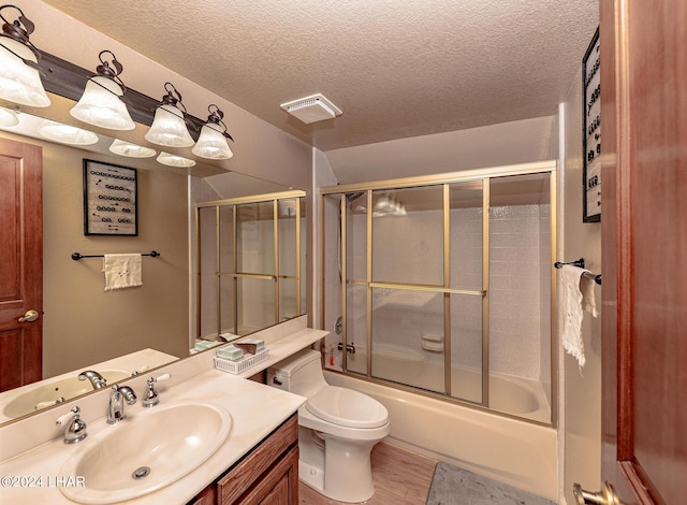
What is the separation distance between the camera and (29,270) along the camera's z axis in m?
1.01

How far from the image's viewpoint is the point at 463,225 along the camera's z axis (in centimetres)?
276

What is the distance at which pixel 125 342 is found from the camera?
4.15ft

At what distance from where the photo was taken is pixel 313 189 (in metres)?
2.54

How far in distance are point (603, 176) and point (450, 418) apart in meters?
1.94

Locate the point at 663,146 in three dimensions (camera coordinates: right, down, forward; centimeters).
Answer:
(43, -14, 39)

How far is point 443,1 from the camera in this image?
1.02 metres

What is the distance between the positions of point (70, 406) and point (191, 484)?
0.61 meters

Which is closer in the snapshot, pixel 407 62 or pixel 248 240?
pixel 407 62

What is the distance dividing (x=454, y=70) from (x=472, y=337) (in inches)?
88.2

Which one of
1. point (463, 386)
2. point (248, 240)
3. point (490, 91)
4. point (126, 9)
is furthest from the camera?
point (463, 386)

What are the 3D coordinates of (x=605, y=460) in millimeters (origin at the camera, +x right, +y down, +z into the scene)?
(518, 410, 564)

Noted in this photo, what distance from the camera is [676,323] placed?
369 millimetres

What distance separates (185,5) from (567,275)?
1.86m

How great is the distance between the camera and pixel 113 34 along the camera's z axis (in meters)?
1.16

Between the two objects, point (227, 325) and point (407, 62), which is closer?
point (407, 62)

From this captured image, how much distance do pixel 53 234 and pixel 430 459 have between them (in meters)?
2.50

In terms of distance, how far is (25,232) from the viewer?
0.99 m

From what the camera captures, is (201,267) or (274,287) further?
(274,287)

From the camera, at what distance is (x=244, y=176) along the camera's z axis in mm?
1861

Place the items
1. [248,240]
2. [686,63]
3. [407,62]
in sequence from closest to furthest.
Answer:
[686,63], [407,62], [248,240]

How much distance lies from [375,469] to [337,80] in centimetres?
244

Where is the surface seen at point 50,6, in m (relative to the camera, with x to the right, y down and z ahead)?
(-1.04, -0.88, 1.02)
